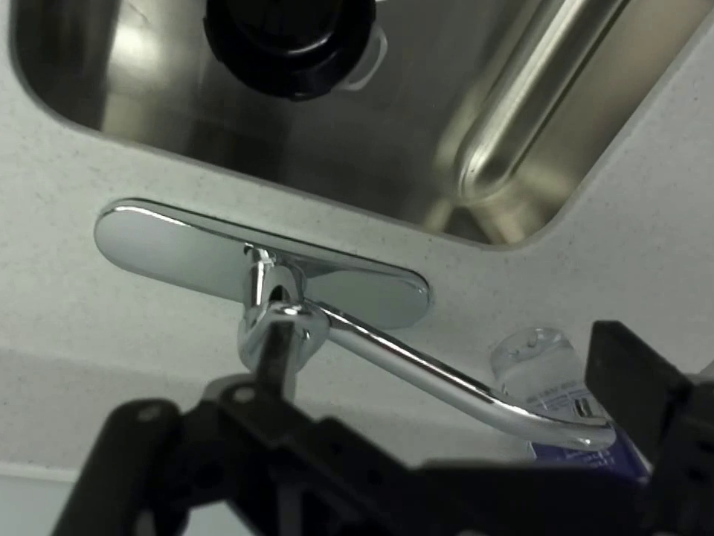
If I drew a straight line from the point at <178, 156> to the faucet nozzle at pixel <435, 382>, how long would it be?
1: 0.221m
2: 0.115m
-> 1
the depth at the faucet nozzle at pixel <435, 382>?
1: 0.677m
2: 1.313m
3: 0.349m
4: 2.547m
-> 3
Estimate how far the point at <686, 287> lies from the point at <589, 353> in the physical scene.
1: 1.412m
2: 0.387m
3: 0.740m
4: 2.697m
-> 2
Estimate the camera's range to the point at <433, 349>.
1: 0.231m
2: 0.493m
3: 1.054m
-> 2
Is the point at <60, 434> less than 0.5m away from where the picture was taken?
1: No
2: Yes
-> 2
please estimate depth for the point at <686, 287>
1: 0.482m
2: 0.296m
-> 1
